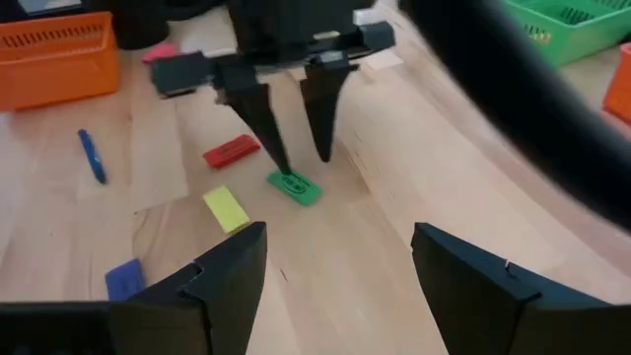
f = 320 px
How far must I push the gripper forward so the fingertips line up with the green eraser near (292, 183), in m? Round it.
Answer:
Roughly 0.15 metres.
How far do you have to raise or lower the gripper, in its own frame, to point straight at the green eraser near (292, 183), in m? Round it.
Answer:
0.04 metres down.
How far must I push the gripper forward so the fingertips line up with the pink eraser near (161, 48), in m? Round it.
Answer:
Roughly 0.38 metres.
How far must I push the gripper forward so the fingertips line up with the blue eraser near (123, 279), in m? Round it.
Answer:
Roughly 0.08 metres.
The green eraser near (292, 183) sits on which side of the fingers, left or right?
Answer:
Left.
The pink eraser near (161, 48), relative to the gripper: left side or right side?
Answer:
Left.
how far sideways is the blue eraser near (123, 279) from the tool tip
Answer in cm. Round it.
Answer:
14 centimetres left.
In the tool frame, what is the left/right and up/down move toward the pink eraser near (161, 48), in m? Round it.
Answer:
0.22 metres left, 0.07 metres up.
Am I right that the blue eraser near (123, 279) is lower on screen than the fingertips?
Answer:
Yes.
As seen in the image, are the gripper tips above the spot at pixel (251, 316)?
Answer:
Yes.
